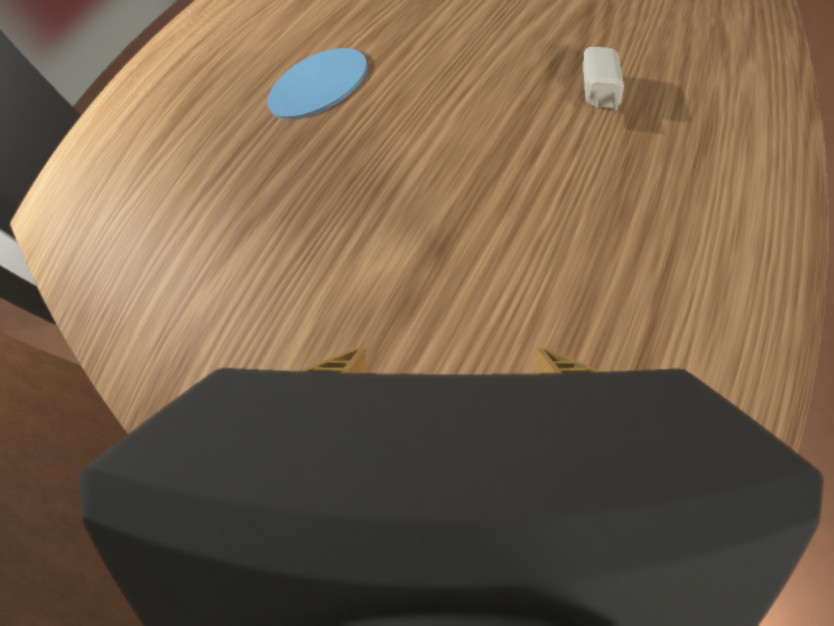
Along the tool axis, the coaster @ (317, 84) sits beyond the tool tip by 20.1 cm.
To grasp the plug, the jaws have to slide right.
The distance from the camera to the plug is 22.7 cm.
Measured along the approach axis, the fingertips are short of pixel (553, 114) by 13.6 cm.
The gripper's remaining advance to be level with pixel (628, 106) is 13.2 cm.
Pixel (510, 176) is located 13.9 cm from the end effector's fingertips.
